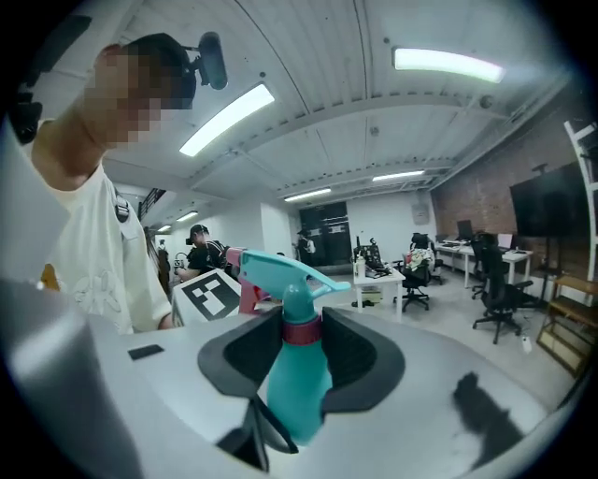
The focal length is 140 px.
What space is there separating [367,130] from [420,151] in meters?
1.511

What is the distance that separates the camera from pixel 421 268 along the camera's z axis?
1.784 metres

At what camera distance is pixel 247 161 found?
7.083 feet

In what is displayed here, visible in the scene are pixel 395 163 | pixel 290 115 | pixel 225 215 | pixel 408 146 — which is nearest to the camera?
pixel 290 115

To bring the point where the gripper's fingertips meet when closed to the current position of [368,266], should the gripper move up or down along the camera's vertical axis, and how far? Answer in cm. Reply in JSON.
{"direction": "down", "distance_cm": 28.8}

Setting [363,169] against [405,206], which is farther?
[405,206]

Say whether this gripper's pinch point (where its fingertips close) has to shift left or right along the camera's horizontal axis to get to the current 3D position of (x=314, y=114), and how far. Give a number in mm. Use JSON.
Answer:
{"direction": "right", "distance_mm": 146}

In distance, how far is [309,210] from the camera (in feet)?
16.984

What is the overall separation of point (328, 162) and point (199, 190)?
2.781 metres

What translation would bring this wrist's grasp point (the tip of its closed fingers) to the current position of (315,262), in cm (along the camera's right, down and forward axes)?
(46.9, 79.5, 514.9)

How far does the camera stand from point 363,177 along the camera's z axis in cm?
307.8

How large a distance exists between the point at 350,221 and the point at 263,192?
3.002 meters

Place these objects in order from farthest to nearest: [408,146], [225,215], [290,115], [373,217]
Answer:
[373,217] > [225,215] > [408,146] > [290,115]

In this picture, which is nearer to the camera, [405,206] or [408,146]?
[408,146]

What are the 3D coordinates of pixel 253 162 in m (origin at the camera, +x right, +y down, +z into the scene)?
(-0.848, -1.332, 2.171)

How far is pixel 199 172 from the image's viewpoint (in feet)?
6.712

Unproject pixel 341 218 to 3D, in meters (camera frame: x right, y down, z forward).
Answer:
(1.358, -0.760, 4.860)

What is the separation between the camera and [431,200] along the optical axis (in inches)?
142.56

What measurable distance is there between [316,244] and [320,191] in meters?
2.389

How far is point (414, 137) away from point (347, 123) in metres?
1.368

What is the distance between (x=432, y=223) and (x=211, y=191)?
21.634ft

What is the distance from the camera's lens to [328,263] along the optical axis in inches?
201.96

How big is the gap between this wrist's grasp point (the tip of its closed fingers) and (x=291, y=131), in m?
1.985

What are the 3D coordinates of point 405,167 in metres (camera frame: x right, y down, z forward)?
(2.432, -1.719, 2.721)

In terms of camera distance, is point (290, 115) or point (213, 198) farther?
point (213, 198)

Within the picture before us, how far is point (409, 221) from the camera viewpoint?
4.047 m

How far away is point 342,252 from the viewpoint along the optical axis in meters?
4.957
